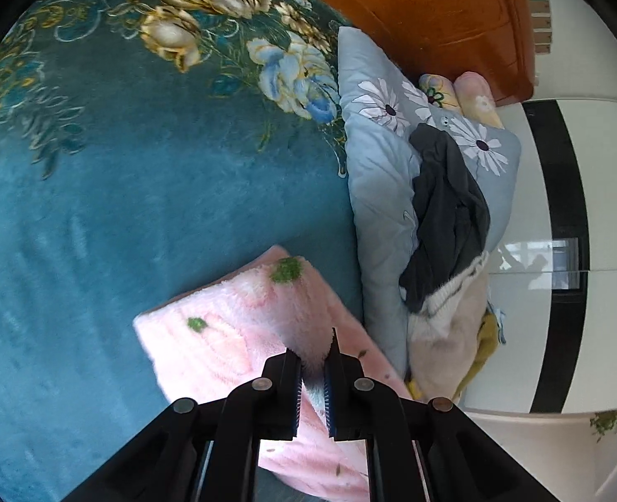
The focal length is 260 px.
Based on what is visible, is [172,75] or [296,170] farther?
[296,170]

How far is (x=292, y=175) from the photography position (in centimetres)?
31.9

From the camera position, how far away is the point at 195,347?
164 mm

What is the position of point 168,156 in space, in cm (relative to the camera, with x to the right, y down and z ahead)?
(-13.2, -9.1, 20.3)

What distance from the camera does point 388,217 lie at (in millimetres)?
380

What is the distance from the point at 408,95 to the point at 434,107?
201 mm

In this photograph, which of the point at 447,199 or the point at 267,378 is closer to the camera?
the point at 267,378

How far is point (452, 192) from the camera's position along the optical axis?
47.4 centimetres

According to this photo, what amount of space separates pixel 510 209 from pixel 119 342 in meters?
1.157

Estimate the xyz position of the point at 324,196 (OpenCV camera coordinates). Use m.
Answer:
(0.023, -0.079, 0.362)

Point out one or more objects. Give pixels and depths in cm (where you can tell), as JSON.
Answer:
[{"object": "dark grey garment", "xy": [446, 207], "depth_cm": 46.6}, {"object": "white-and-black wardrobe", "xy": [562, 191]}, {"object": "teal floral bedspread", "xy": [139, 191], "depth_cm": 18.2}, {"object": "fluffy pink garment", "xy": [238, 332]}, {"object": "orange wooden headboard", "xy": [450, 20]}, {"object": "blue daisy quilt", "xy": [371, 182], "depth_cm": 37.4}]

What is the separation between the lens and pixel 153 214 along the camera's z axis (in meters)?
0.192

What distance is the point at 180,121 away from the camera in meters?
0.211

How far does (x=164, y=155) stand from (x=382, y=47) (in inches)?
33.25

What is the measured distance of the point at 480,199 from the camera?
0.437 metres

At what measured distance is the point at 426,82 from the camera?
2.561 feet

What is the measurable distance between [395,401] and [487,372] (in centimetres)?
190.9

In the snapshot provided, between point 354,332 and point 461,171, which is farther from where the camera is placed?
point 461,171
